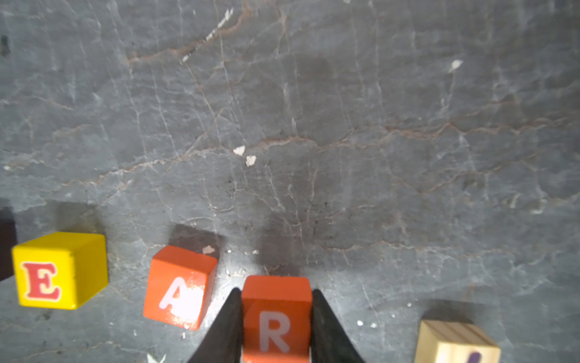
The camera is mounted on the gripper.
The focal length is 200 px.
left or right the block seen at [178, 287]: Left.
